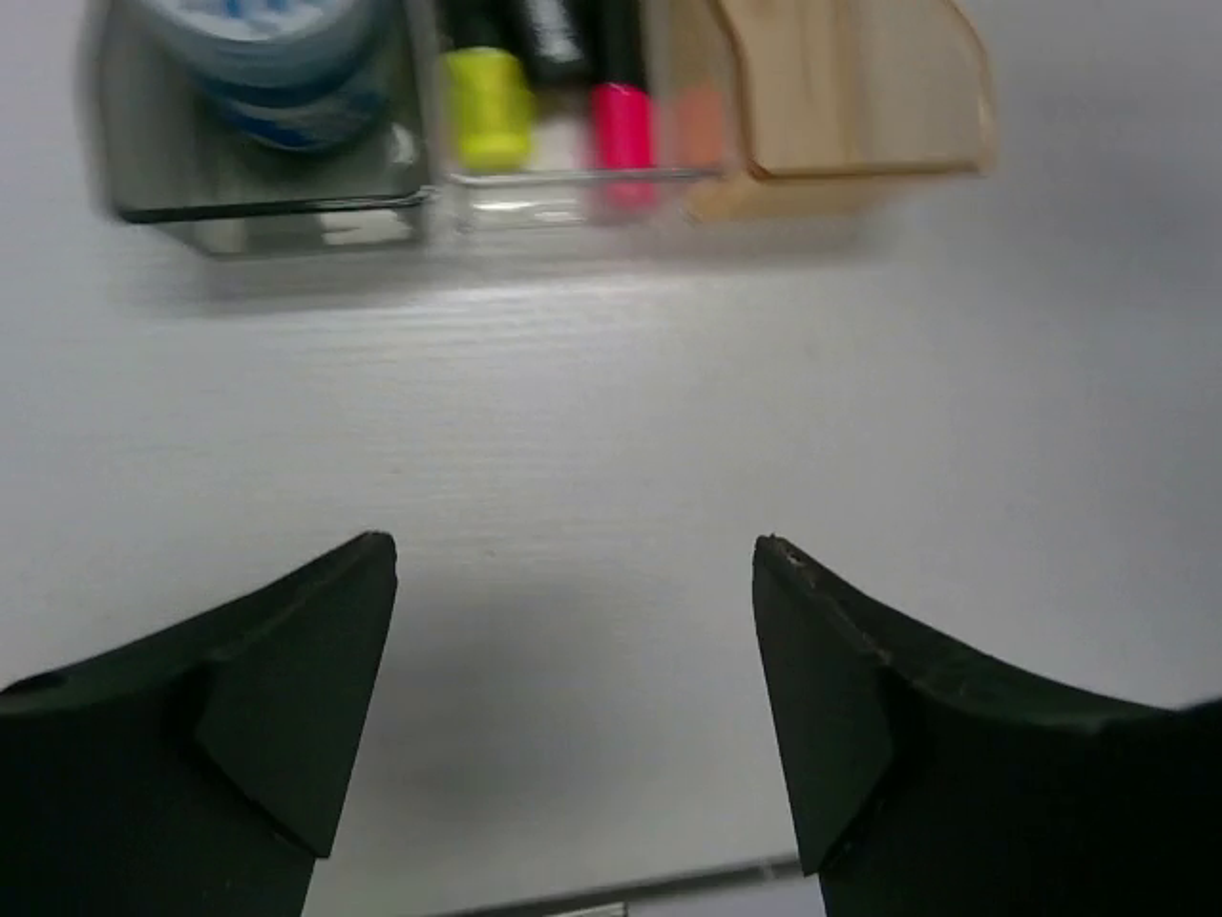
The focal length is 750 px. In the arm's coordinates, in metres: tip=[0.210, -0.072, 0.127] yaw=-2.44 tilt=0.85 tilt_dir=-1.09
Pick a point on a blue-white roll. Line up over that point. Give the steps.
Blue-white roll: pixel (268, 48)
Where the gripper would land: (504, 493)
Error right in the picture ≈ -0.063 m
Error up in the picture ≈ 0.113 m
Picture right, in the arm's axes = (cos(yaw), sin(yaw)) = (cos(-2.44), sin(-2.44)) = (-0.764, -0.645)
Picture up, in the arm's axes = (-sin(yaw), cos(yaw)) = (0.645, -0.764)
Move = error right × picture right + error up × picture up = -0.063 × (-0.764, -0.645) + 0.113 × (0.645, -0.764) = (0.121, -0.046) m
Target = tip + move = (0.210, -0.072) + (0.121, -0.046) = (0.331, -0.118) m
Length of the move = √(0.121² + (-0.046)²) = 0.129 m
Lined up before the move (within 0.02 m)? 0.129 ≥ 0.02, so no
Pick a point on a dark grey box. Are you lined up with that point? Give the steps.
Dark grey box: pixel (249, 182)
Where the gripper would land: (504, 493)
Error right in the picture ≈ -0.082 m
Error up in the picture ≈ 0.103 m
Picture right, in the arm's axes = (cos(yaw), sin(yaw)) = (cos(-2.44), sin(-2.44)) = (-0.764, -0.645)
Picture up, in the arm's axes = (-sin(yaw), cos(yaw)) = (0.645, -0.764)
Move = error right × picture right + error up × picture up = -0.082 × (-0.764, -0.645) + 0.103 × (0.645, -0.764) = (0.129, -0.026) m
Target = tip + move = (0.210, -0.072) + (0.129, -0.026) = (0.339, -0.098) m
Length of the move = √(0.129² + (-0.026)²) = 0.132 m
Lined up (within 0.02 m)? 0.132 ≥ 0.02, so no
